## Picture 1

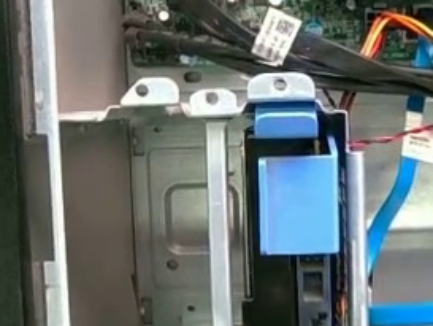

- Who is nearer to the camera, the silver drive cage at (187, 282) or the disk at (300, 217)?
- the disk
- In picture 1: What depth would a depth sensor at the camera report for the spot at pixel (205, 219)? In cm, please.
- 32.6 centimeters
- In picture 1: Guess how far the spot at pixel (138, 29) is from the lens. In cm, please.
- 29.5 centimeters
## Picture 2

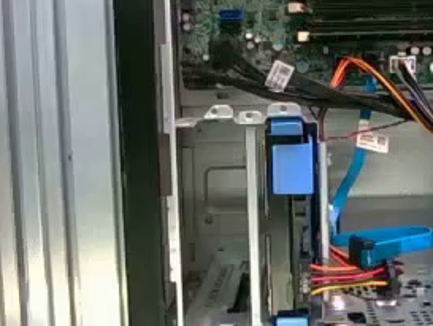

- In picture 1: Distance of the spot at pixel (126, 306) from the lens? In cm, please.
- 30.0 centimeters
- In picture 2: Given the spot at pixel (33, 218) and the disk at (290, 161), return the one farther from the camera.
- the spot at pixel (33, 218)
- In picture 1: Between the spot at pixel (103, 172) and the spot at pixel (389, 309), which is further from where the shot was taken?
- the spot at pixel (103, 172)
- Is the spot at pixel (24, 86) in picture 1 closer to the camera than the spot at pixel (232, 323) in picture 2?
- yes
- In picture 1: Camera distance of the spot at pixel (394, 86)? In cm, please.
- 24.1 centimeters
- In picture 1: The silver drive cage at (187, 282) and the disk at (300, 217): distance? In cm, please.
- 17.4 centimeters
